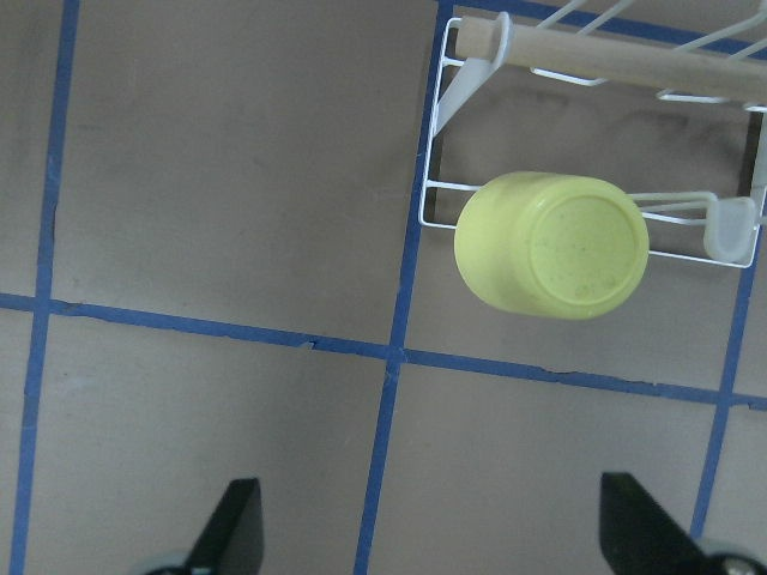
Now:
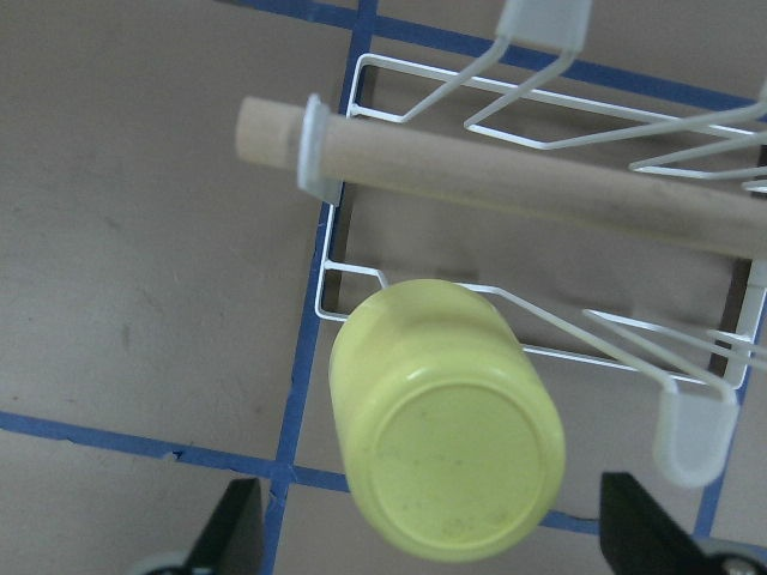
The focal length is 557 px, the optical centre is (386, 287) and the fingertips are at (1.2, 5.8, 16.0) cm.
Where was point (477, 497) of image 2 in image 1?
[596, 271]
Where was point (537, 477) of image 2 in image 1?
[633, 255]
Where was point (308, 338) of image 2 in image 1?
[412, 245]
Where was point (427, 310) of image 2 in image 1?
[542, 174]
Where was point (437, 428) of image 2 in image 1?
[570, 227]
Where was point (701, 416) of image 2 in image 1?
[733, 215]
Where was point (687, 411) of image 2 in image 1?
[724, 212]
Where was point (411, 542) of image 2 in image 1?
[556, 301]
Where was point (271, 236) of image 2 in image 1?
[381, 165]
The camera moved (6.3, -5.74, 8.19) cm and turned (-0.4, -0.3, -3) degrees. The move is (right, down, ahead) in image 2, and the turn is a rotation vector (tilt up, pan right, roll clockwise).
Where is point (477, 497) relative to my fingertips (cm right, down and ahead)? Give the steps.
Same point in image 1: (596, 271)
Lens distortion: small
Corrected for the turn = (596, 271) rotated by (0.4, 0.3, 3) degrees = (600, 278)
Shift in y = 278 - 497 = -219 px
Pixels from centre = 278 - 287 = -9 px
Depth = (focal length * move down - pixels from centre * move ahead) / shift = (557 * (-5.74) - (-9) * 8.19) / (-219) = (-3197.18 - (-73.71)) / (-219) = -3123.47 / (-219) = 14.3 cm
Right of the camera = (x - centre x) * depth / focal length = (477 - 386) * 14.3 / 557 = 2.3 cm
Down from the camera = (y - centre y) * depth / focal length = (497 - 287) * 14.3 / 557 = 5.4 cm
Offset = (right, down, depth) - fingertips = (2.3, 5.4, 14.3) - (1.2, 5.8, 16.0) = (1.1, -0.4, -1.7) cm
Between the fingers? yes
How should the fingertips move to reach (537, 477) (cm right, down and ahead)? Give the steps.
Same point in image 1: (633, 255)
Lens distortion: small
Corrected for the turn = (633, 255) rotated by (0.4, 0.3, 3) degrees = (638, 264)
Shift in y = 264 - 477 = -213 px
Pixels from centre = 264 - 287 = -23 px
Depth = (focal length * move down - pixels from centre * move ahead) / shift = (557 * (-5.74) - (-23) * 8.19) / (-213) = (-3197.18 - (-188.37)) / (-213) = -3008.81 / (-213) = 14.1 cm
Right of the camera = (x - centre x) * depth / focal length = (537 - 386) * 14.1 / 557 = 3.8 cm
Down from the camera = (y - centre y) * depth / focal length = (477 - 287) * 14.1 / 557 = 4.8 cm
Offset = (right, down, depth) - fingertips = (3.8, 4.8, 14.1) - (1.2, 5.8, 16.0) = (2.6, -1.0, -1.9) cm
Between the fingers? maybe
